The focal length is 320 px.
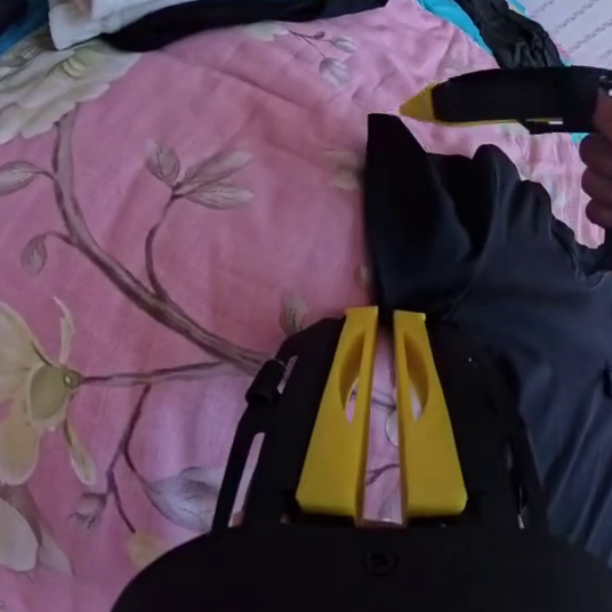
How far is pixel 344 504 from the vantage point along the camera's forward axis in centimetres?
6.0

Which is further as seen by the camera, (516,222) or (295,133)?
(516,222)

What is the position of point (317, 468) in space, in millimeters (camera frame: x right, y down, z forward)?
(1, 36, 68)

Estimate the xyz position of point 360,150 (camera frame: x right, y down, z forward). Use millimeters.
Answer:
(35, -114, 218)

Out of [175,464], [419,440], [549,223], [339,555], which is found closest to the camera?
[339,555]

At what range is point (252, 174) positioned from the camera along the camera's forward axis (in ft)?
0.609

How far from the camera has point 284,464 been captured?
0.230 feet

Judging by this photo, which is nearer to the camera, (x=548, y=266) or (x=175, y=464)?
(x=175, y=464)

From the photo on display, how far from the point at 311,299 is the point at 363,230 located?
6.2 centimetres

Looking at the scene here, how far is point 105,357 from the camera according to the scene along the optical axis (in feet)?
0.440

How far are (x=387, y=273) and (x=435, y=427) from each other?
0.132 m

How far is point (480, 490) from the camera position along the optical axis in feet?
0.179

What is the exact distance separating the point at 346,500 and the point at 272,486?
0.055 feet

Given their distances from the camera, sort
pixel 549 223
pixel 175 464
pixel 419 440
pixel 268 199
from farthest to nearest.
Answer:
1. pixel 549 223
2. pixel 268 199
3. pixel 175 464
4. pixel 419 440

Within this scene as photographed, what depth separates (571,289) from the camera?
0.283 metres

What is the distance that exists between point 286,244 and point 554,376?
0.266 meters

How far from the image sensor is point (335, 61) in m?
0.241

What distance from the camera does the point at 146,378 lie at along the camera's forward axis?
0.139 m

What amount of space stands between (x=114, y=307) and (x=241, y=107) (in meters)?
0.152

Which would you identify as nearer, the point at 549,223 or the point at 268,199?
the point at 268,199

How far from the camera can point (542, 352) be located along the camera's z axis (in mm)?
236

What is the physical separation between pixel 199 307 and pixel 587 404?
1.218 feet

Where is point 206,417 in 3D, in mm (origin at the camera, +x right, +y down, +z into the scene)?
(-48, 50, 144)
